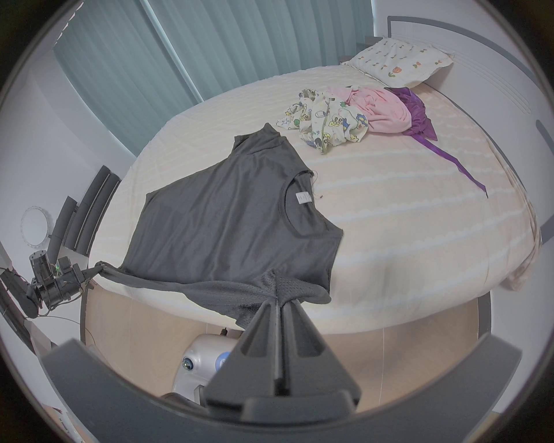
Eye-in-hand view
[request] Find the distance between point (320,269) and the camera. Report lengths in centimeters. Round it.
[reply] About 22cm from the camera.
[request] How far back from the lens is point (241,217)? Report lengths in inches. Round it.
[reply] It's roughly 12in from the lens.
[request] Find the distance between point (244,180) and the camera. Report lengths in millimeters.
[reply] It's roughly 351mm from the lens.
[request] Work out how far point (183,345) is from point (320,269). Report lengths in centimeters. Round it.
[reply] I get 89cm.
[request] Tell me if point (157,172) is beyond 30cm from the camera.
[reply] Yes.
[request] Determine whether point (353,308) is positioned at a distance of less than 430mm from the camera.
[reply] Yes.
